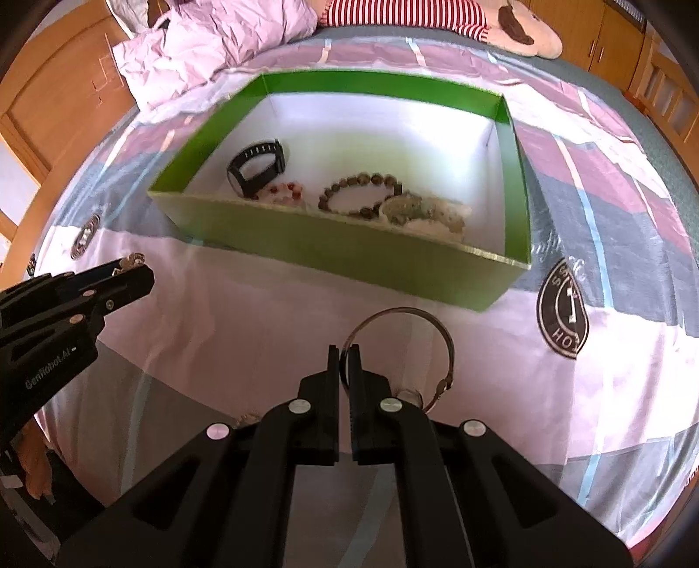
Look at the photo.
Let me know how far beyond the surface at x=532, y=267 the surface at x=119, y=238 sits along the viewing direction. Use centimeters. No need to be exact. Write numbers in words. seven centimetres
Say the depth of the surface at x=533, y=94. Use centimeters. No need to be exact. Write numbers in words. twenty-nine centimetres
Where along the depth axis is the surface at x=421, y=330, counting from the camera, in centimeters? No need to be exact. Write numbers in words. seventeen centimetres
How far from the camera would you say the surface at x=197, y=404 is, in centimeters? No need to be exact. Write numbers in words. seventeen centimetres
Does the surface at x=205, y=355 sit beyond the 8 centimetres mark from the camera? yes
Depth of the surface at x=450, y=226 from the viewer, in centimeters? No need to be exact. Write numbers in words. eighteen centimetres
